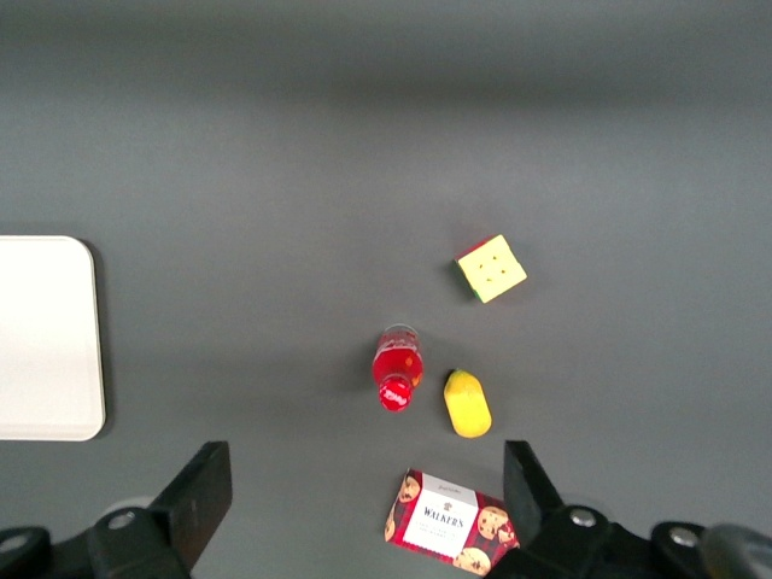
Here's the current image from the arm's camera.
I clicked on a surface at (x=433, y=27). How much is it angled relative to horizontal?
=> about 0°
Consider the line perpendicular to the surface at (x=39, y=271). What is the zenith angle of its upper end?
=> about 1°
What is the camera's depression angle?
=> about 83°
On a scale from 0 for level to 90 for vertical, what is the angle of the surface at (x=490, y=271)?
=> about 2°
